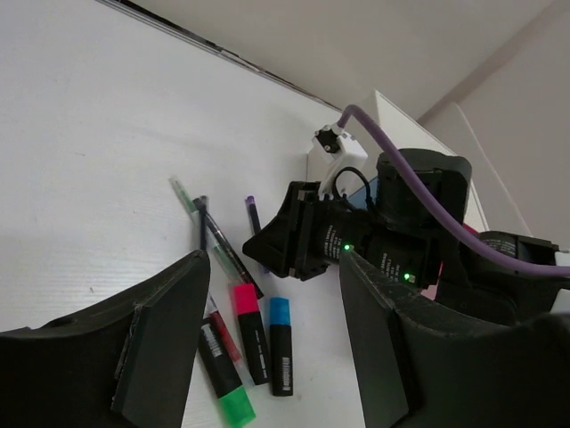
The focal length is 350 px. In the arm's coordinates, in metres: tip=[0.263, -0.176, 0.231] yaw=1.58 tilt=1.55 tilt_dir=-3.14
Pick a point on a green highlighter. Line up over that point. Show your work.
Green highlighter: pixel (227, 379)
Spot straight below the gripper: (128, 370)
Offset right in the picture ≈ 0.089 m
Offset up in the picture ≈ 0.003 m
Picture right, in the arm's axes = (cos(yaw), sin(yaw)) = (cos(1.58), sin(1.58)) = (-0.009, 1.000)
Picture up, in the arm's axes = (-sin(yaw), cos(yaw)) = (-1.000, -0.009)
Move = offset right × picture right + offset up × picture up = 0.089 × (-0.009, 1.000) + 0.003 × (-1.000, -0.009) = (-0.004, 0.089) m
Target = tip + move = (0.263, -0.176) + (-0.004, 0.089) = (0.259, -0.087) m
Length of the move = √((-0.004)² + 0.089²) = 0.089 m
Lined up already (within 0.02 m)? 0.089 ≥ 0.02, so no
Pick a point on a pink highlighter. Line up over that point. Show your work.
Pink highlighter: pixel (251, 334)
Spot straight below the gripper: (128, 370)
Offset right in the picture ≈ 0.111 m
Offset up in the picture ≈ 0.051 m
Picture right, in the arm's axes = (cos(yaw), sin(yaw)) = (cos(1.58), sin(1.58)) = (-0.009, 1.000)
Picture up, in the arm's axes = (-sin(yaw), cos(yaw)) = (-1.000, -0.009)
Move = offset right × picture right + offset up × picture up = 0.111 × (-0.009, 1.000) + 0.051 × (-1.000, -0.009) = (-0.052, 0.111) m
Target = tip + move = (0.263, -0.176) + (-0.052, 0.111) = (0.211, -0.065) m
Length of the move = √((-0.052)² + 0.111²) = 0.123 m
Lined up already (within 0.02 m)? 0.123 ≥ 0.02, so no
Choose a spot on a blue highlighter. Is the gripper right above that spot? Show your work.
Blue highlighter: pixel (281, 348)
Spot straight below the gripper: (128, 370)
Offset right in the picture ≈ 0.150 m
Offset up in the picture ≈ 0.044 m
Picture right, in the arm's axes = (cos(yaw), sin(yaw)) = (cos(1.58), sin(1.58)) = (-0.009, 1.000)
Picture up, in the arm's axes = (-sin(yaw), cos(yaw)) = (-1.000, -0.009)
Move = offset right × picture right + offset up × picture up = 0.150 × (-0.009, 1.000) + 0.044 × (-1.000, -0.009) = (-0.045, 0.150) m
Target = tip + move = (0.263, -0.176) + (-0.045, 0.150) = (0.218, -0.026) m
Length of the move = √((-0.045)² + 0.150²) = 0.157 m
Lined up (within 0.02 m)? 0.157 ≥ 0.02, so no
